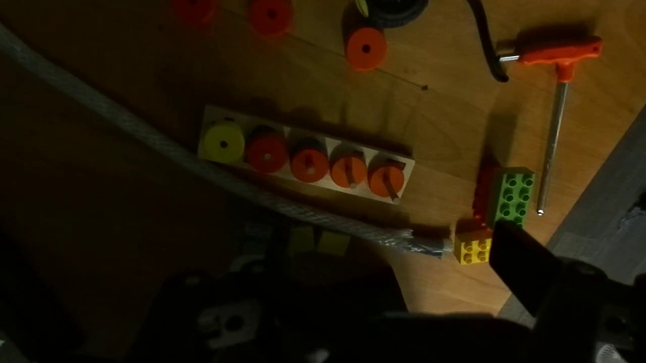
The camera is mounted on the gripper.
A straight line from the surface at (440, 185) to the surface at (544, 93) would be 14 cm long.
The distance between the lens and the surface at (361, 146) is 37 cm.
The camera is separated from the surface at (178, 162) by 36 cm.
